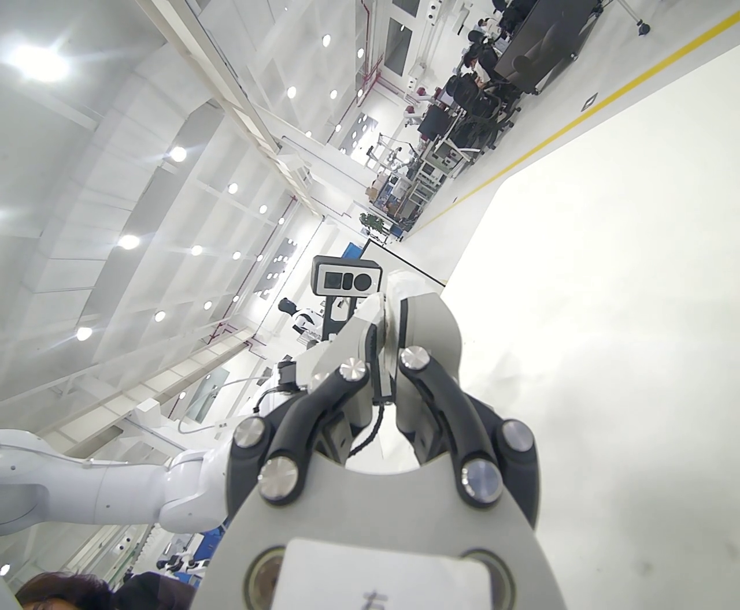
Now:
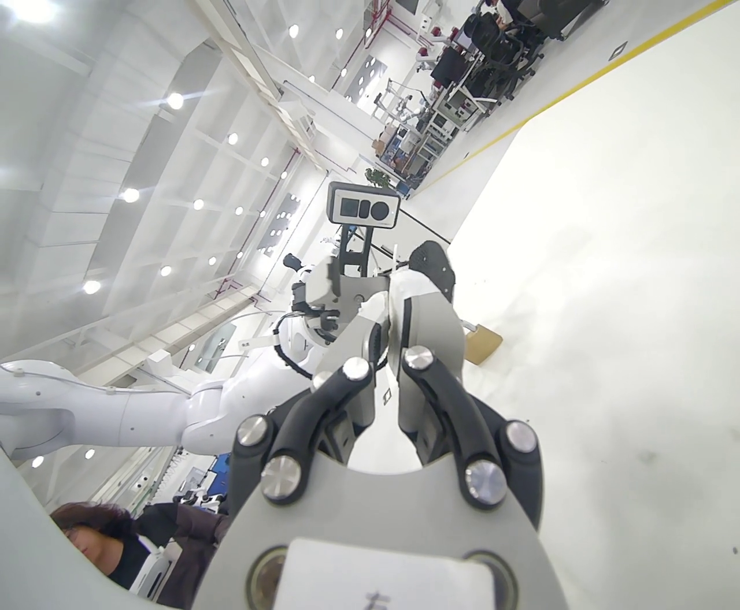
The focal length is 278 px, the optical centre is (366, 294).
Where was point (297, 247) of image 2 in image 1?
[293, 290]
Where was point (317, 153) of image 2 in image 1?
[313, 200]
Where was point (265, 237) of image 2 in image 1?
[262, 280]
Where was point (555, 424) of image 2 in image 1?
[551, 515]
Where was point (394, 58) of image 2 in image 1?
[384, 115]
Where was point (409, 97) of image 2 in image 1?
[399, 149]
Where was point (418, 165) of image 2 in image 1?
[410, 209]
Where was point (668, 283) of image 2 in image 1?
[653, 362]
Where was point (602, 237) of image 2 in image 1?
[584, 304]
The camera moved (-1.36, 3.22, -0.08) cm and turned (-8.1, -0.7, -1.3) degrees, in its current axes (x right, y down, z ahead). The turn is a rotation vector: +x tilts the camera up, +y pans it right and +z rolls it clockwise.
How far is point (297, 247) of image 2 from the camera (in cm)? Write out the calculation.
Same point in image 1: (293, 290)
Lens distortion: small
With the camera's turn undone = (293, 290) rotated by (8.1, 0.7, 1.3) degrees = (296, 249)
Parallax in y = 249 - 247 = 2 px, too small to triangulate
Estimated depth ≈ 680.8 cm
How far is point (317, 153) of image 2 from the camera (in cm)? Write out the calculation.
Same point in image 1: (313, 200)
Lens distortion: small
With the camera's turn undone = (313, 200) rotated by (8.1, 0.7, 1.3) degrees = (316, 153)
Parallax in x = 316 - 317 = -1 px, too small to triangulate
Estimated depth ≈ 654.9 cm
